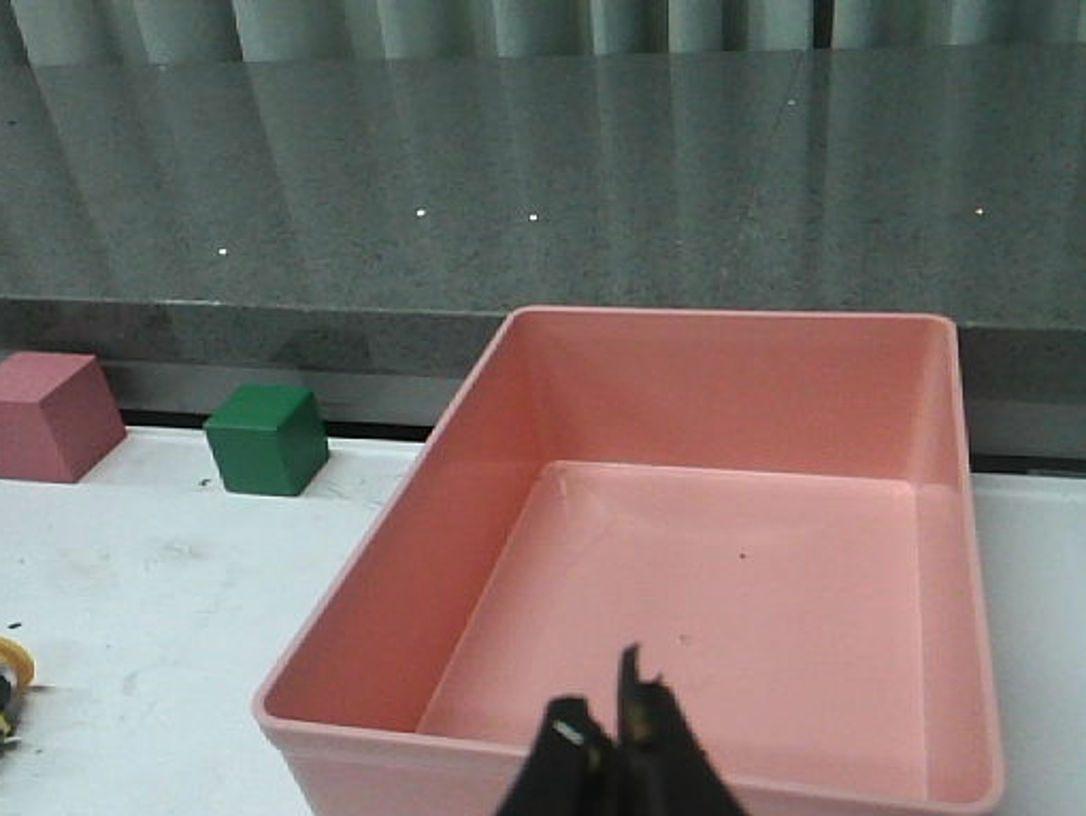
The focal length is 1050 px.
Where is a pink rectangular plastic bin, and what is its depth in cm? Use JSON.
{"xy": [731, 491], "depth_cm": 59.8}
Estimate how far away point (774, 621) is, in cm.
50.7
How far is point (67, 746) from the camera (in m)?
0.48
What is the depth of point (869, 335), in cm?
54.8
